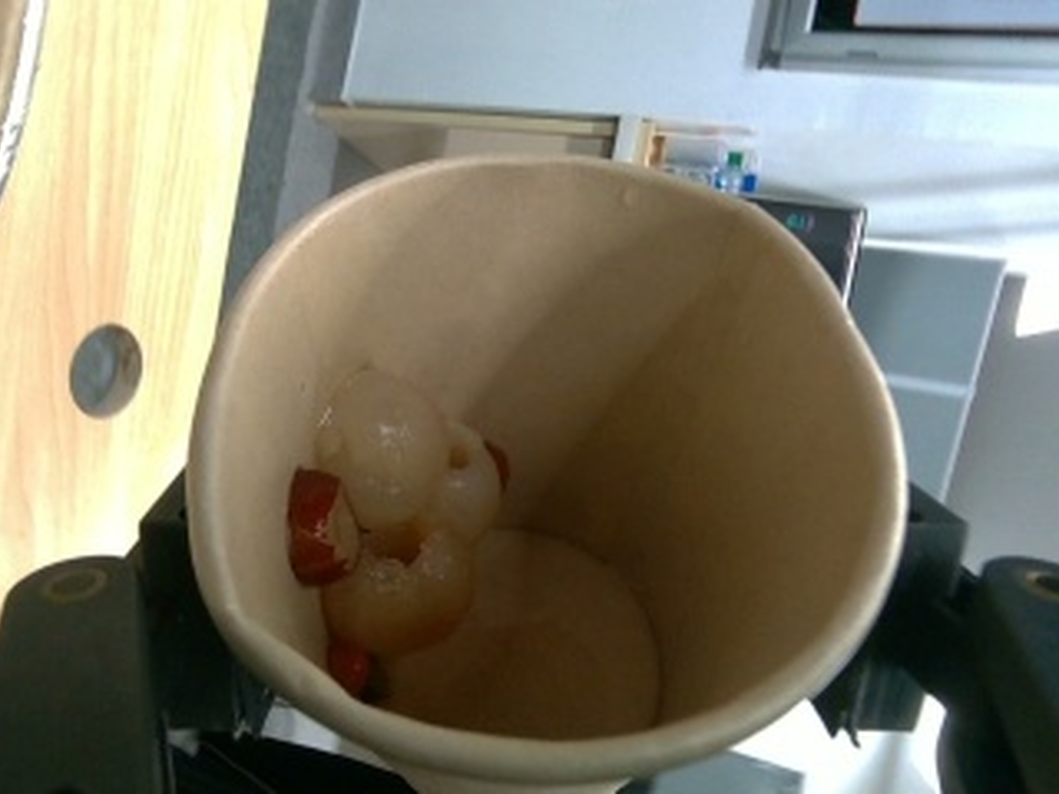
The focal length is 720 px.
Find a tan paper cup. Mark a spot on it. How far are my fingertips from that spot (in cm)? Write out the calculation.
Where the fingertips would meet: at (511, 438), depth ≈ 11.2 cm
Tan paper cup: at (610, 315), depth ≈ 11.6 cm
Ahead = object depth - fingertip depth = 11.6 - 11.2 = 0.4 cm
Right of the fingertips ≈ 1.6 cm
Down from the fingertips ≈ -2.0 cm
Distance = sqrt(ahead^2 + right^2 + down^2) = sqrt(0.4^2 + 1.6^2 + (-2.0)^2) = 2.6 cm
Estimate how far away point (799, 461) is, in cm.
8.4
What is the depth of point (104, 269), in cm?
36.0
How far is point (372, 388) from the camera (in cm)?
11.1
